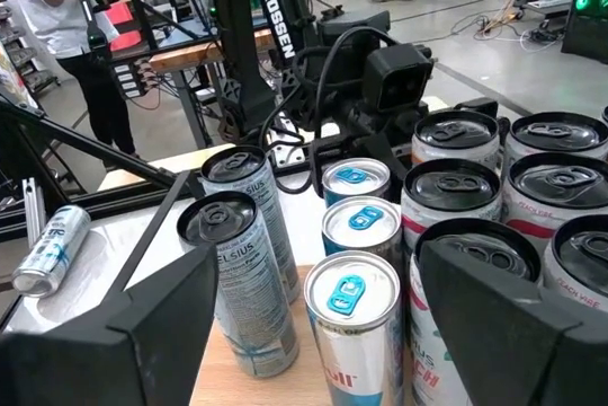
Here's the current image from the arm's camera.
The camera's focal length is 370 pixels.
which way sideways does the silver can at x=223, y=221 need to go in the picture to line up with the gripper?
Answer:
Right
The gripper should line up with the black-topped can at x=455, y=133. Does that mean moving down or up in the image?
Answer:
Up
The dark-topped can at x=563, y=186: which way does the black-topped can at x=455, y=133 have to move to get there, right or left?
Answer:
Right
